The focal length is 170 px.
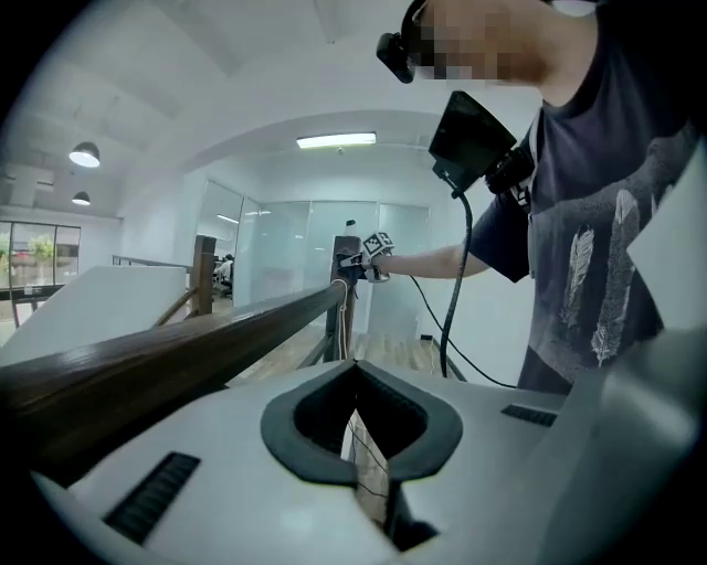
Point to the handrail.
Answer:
(166, 359)

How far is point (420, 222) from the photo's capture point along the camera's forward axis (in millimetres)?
2604

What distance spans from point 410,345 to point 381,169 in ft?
9.907

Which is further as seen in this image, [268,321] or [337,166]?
[337,166]

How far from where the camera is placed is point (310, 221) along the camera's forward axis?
2.869 metres

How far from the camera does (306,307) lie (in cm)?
38.8

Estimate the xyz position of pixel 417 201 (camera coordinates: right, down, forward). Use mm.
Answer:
(1045, -1352, 2562)

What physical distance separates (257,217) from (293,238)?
100.2 centimetres

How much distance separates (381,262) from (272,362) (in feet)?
5.733

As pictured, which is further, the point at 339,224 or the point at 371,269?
the point at 339,224

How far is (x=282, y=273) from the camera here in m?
3.044

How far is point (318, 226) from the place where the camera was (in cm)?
285.5

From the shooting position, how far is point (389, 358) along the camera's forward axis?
2069 mm

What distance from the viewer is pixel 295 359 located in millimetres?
1749

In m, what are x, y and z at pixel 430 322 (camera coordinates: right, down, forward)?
(1.305, 0.724, 2.707)

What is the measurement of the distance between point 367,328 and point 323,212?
7.231 feet

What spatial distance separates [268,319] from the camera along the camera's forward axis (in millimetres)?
249

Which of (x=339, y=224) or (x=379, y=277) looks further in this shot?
(x=339, y=224)
